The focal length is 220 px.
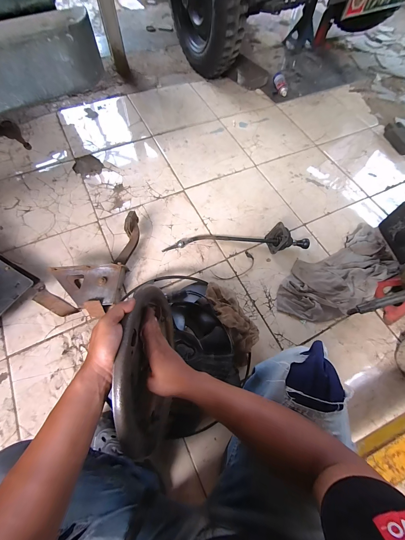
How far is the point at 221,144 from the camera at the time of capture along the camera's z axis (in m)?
1.13

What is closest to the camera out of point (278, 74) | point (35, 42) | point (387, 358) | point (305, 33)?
point (35, 42)

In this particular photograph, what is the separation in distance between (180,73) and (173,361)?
5.443 feet

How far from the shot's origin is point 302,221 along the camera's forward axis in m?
0.99

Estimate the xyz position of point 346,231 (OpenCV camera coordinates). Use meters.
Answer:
(0.622, -0.167, 0.968)

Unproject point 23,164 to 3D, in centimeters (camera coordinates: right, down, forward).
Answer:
(-79.6, -46.9, 99.8)

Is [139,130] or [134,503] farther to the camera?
[139,130]

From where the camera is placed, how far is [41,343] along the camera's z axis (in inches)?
27.73

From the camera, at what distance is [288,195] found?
104.0 cm

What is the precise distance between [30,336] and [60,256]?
0.29 m

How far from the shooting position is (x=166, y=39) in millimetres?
1458

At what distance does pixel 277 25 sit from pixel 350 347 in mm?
2224

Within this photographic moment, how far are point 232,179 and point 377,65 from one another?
144.6cm

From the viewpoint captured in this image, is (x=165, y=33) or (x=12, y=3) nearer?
(x=12, y=3)

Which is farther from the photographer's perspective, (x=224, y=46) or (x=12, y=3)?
(x=224, y=46)

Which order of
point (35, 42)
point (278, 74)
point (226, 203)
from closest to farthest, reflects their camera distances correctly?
point (35, 42) < point (226, 203) < point (278, 74)

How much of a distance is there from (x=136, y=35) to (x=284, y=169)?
136.8cm

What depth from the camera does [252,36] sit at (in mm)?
1513

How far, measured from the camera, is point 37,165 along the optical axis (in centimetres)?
100.7

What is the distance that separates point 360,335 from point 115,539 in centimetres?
83.6

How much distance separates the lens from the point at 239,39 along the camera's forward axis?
1.08 m

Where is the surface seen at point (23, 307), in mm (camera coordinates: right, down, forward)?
(-586, 124, 734)

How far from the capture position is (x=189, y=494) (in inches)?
22.40
